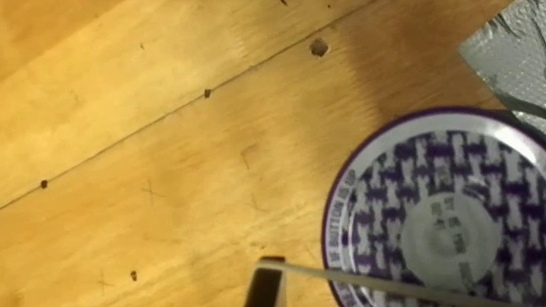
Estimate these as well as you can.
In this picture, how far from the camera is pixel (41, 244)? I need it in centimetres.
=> Looks like 37.2 centimetres.
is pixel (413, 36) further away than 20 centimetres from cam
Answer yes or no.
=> Yes
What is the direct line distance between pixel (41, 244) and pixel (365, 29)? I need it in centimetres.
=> Just about 24.1 centimetres.
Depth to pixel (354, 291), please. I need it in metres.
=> Its depth is about 0.150 metres.
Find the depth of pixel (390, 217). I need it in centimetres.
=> The camera is 14.5 centimetres from pixel (390, 217).
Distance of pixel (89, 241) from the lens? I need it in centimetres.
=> The camera is 35.6 centimetres from pixel (89, 241).
